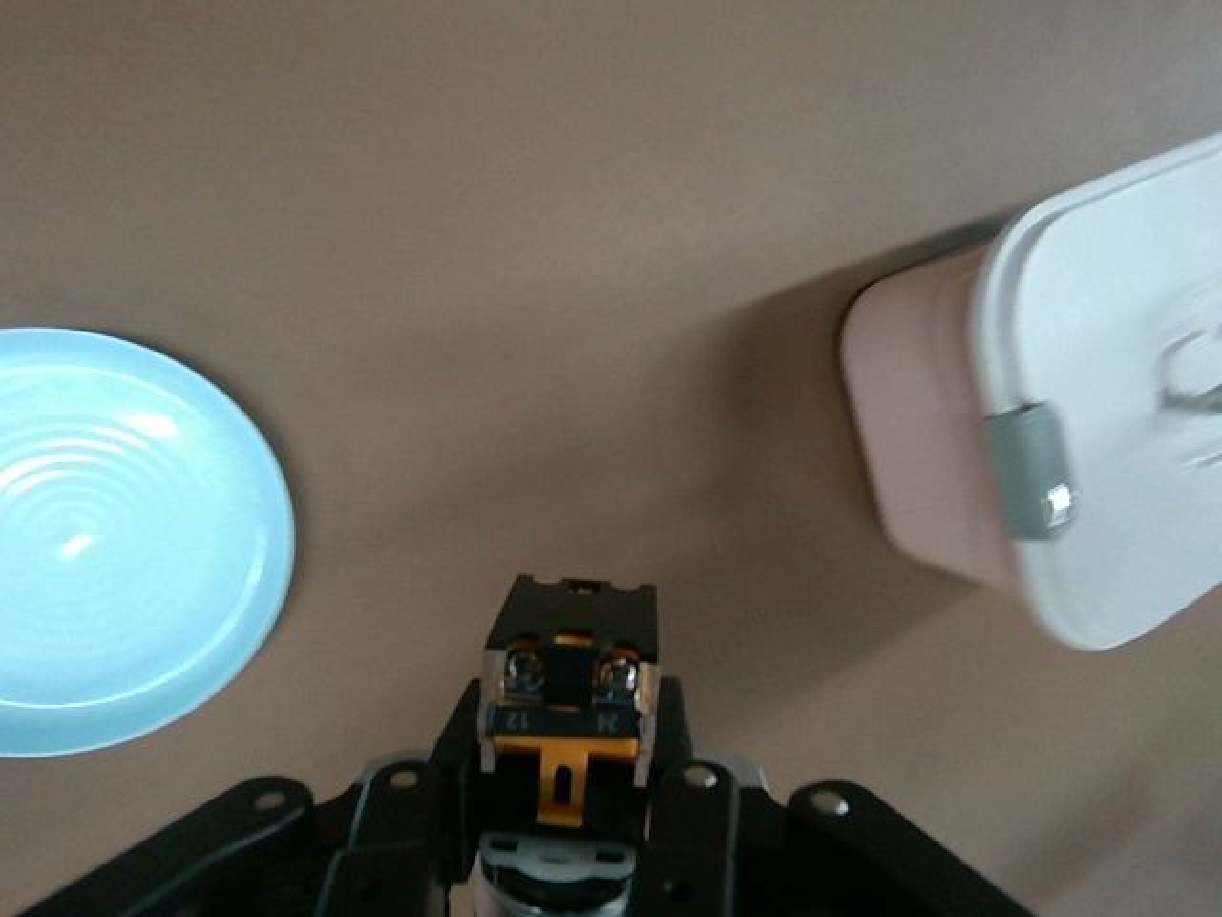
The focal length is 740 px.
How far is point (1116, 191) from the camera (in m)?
0.358
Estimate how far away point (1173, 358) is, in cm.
38.7
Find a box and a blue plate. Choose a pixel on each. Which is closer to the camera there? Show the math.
Box: pixel (1117, 383), depth ~ 37.0 cm
Blue plate: pixel (115, 541), depth ~ 33.4 cm
Compare the depths: 33.4 < 37.0
Closer: blue plate
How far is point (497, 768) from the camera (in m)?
0.124
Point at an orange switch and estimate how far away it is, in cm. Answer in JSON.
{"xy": [569, 702], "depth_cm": 12.2}
